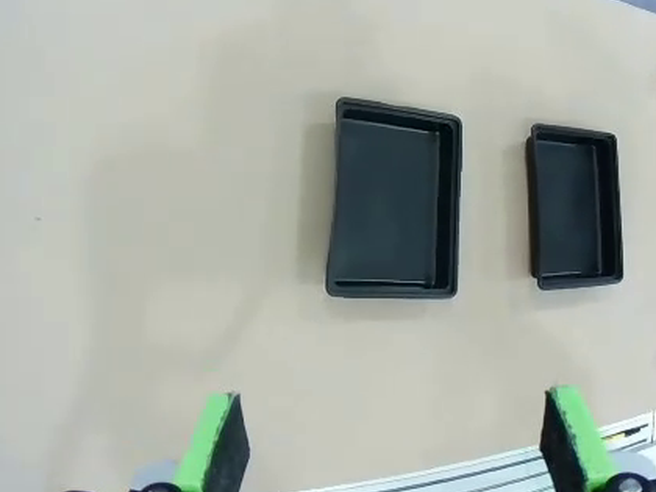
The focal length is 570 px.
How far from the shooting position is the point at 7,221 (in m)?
0.461

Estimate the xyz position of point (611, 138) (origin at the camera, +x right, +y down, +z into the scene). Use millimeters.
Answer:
(351, -135, 631)

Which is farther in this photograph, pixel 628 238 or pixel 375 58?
pixel 628 238

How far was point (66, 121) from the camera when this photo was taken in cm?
47.7

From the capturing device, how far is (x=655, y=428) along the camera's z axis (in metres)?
0.867

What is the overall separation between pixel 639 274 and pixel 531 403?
0.240 meters

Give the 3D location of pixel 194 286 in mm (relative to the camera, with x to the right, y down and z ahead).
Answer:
(-125, 38, 514)

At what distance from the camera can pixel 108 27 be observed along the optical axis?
0.487 m

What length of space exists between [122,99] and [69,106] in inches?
2.04

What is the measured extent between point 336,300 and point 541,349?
0.263 m

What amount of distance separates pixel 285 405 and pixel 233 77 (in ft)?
1.056

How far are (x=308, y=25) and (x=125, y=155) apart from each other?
22.3 cm

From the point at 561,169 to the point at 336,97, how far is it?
0.292m

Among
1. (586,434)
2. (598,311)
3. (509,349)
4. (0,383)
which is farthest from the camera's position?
(598,311)

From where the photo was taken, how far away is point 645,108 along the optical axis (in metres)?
0.687

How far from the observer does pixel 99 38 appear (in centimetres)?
48.4

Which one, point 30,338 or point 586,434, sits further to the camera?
point 30,338

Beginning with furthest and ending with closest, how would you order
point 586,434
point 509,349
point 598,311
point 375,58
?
point 598,311
point 509,349
point 375,58
point 586,434

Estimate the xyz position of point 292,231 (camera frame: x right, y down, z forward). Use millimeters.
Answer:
(-34, -13, 542)

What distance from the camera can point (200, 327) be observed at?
51.6 centimetres

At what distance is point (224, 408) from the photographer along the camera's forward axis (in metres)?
0.150

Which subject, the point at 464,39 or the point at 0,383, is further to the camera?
the point at 464,39

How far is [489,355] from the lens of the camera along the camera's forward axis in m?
0.606
